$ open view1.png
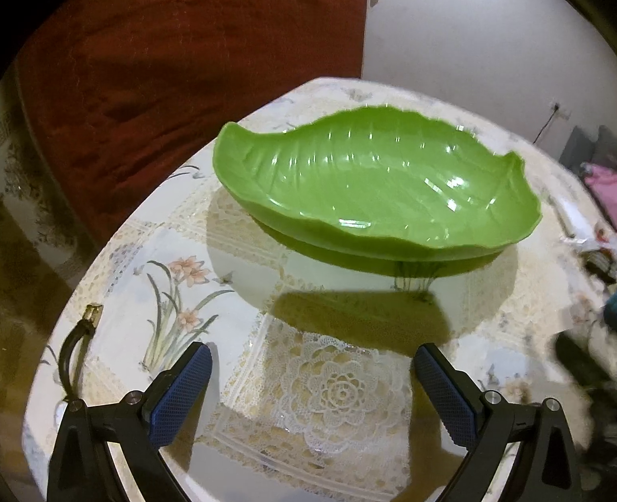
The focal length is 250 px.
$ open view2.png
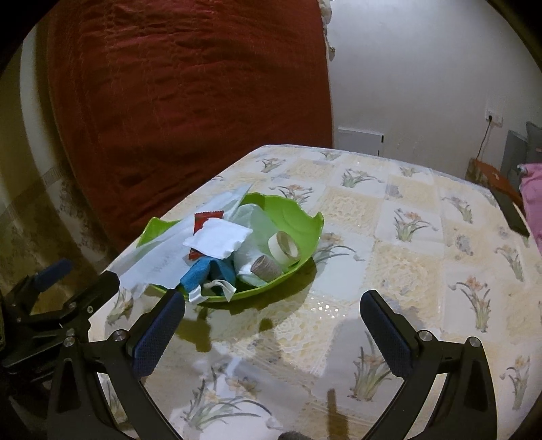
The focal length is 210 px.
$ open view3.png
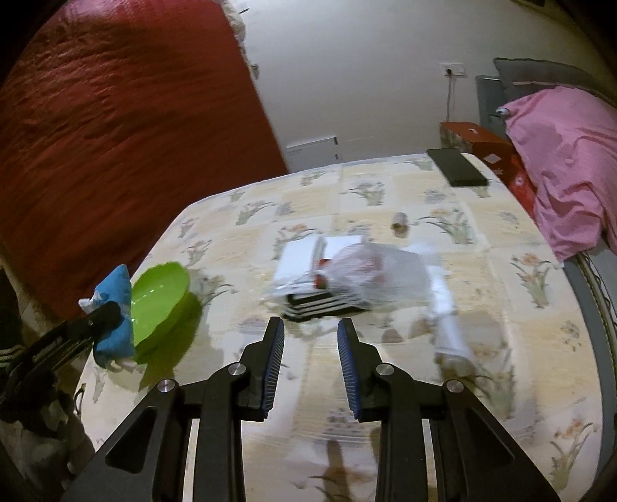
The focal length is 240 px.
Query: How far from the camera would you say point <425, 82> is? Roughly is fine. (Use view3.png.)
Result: Roughly 1096 millimeters.
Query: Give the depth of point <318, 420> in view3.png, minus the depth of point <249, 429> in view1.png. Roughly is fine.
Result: 81 millimeters.
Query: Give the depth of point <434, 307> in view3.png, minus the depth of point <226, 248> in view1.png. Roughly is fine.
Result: 36 millimeters.
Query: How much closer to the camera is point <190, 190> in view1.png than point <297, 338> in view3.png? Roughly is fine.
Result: 43 millimeters.
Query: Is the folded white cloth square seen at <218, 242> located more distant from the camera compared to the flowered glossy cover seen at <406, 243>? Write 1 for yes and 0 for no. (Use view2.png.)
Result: 0
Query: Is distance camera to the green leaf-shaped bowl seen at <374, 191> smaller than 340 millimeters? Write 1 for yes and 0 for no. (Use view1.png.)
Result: 1
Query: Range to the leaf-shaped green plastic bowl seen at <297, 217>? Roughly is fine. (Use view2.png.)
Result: Roughly 257 millimeters.
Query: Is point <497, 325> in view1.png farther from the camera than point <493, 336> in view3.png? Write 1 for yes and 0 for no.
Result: 0
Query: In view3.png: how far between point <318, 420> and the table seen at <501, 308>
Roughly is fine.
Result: Roughly 202 millimeters.
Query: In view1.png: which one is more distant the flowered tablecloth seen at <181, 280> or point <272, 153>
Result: Point <272, 153>.
